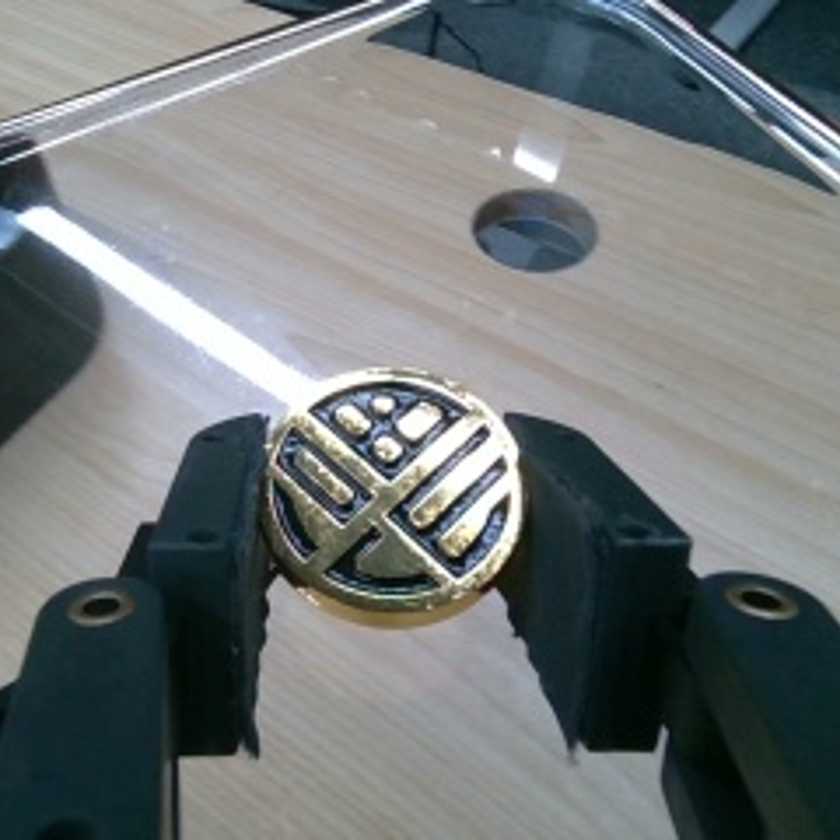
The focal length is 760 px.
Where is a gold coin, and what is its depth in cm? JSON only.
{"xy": [390, 491], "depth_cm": 9.0}
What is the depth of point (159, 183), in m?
0.344
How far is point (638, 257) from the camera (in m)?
0.297
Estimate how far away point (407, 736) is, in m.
0.204
